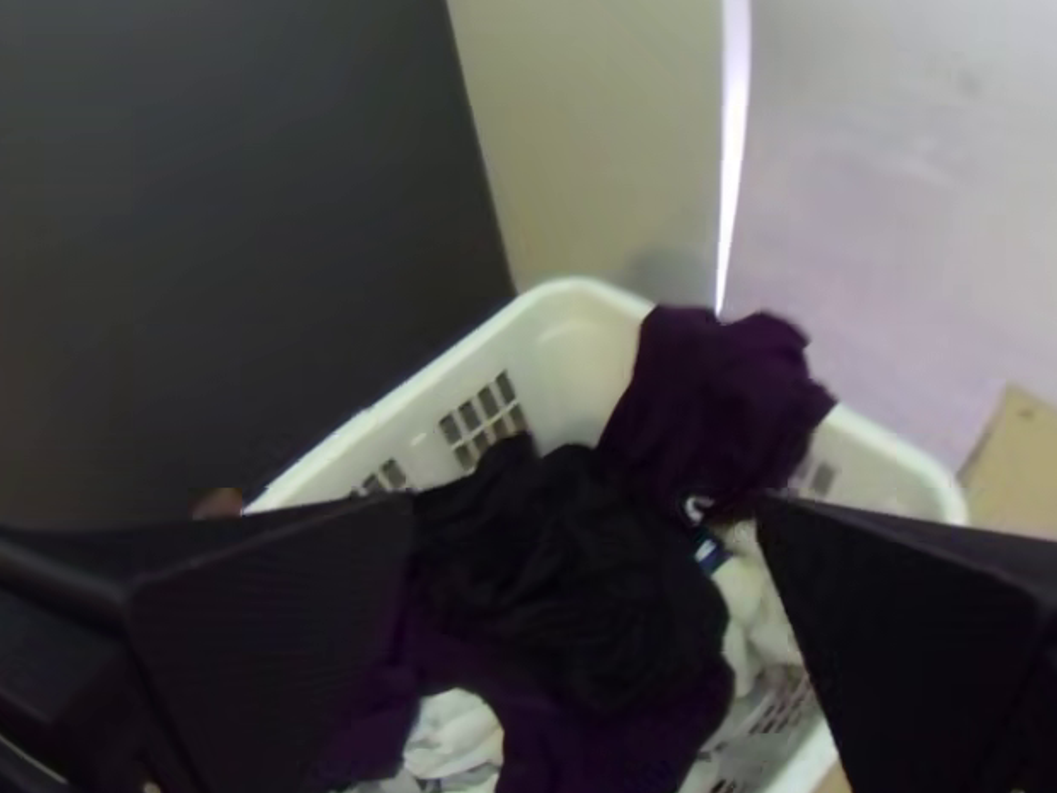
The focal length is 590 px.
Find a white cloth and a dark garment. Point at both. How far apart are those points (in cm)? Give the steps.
White cloth: at (454, 740), depth: about 39.5 cm
Dark garment: at (710, 418), depth: about 43.3 cm
Difference in the image plane: about 33.1 cm
Depth difference = 43.3 - 39.5 = 3.8 cm
Distance = sqrt(difference in the image plane^2 + depth difference^2) = sqrt(33.1^2 + 3.8^2) = 33.3 cm
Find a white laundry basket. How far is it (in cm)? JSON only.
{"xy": [582, 297], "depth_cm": 53.1}
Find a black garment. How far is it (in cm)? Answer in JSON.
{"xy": [556, 572], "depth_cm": 45.6}
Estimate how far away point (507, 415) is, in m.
0.55
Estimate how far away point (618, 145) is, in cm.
79.6
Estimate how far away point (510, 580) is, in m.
0.46
